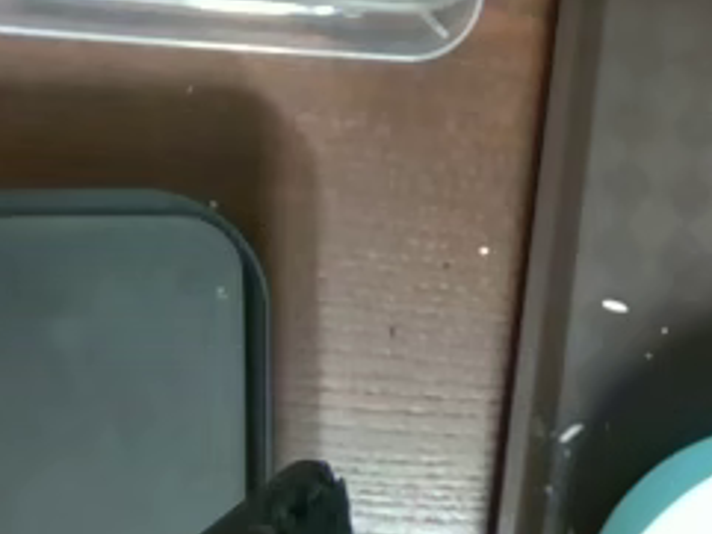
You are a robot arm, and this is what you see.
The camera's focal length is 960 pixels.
- depth to point (13,458): 0.26 m
- range point (13,458) to point (565,69): 0.16 m
- point (565,69) distance from lens: 0.24 m
- point (598,45) z-depth: 0.24 m
- point (545,417) distance from viewpoint: 0.26 m
- point (491,25) range from camera: 0.24 m
- point (657,205) to point (491,25) dist: 0.06 m
- camera-to-point (624,414) distance: 0.26 m
